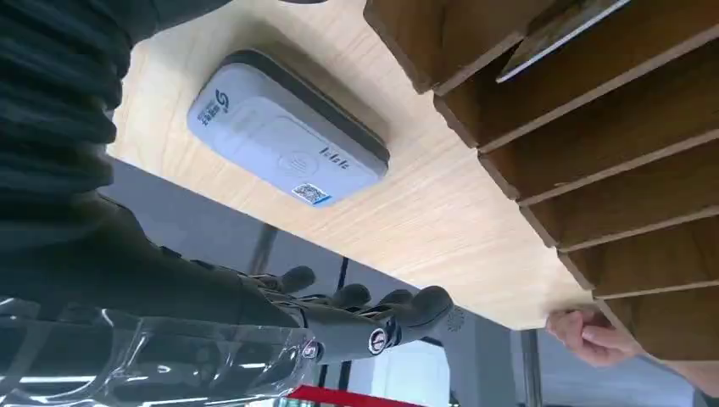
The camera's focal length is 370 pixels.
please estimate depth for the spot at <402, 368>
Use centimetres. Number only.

349.8

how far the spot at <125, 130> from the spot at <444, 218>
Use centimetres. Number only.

28.1

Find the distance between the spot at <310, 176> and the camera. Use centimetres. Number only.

26.8

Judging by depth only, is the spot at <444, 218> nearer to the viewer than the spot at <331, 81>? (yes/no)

no

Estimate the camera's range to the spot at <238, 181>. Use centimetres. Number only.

33.4

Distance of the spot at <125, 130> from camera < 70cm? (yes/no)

yes

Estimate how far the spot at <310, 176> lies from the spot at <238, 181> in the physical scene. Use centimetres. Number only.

9.9

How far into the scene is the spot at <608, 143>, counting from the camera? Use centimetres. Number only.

12.1

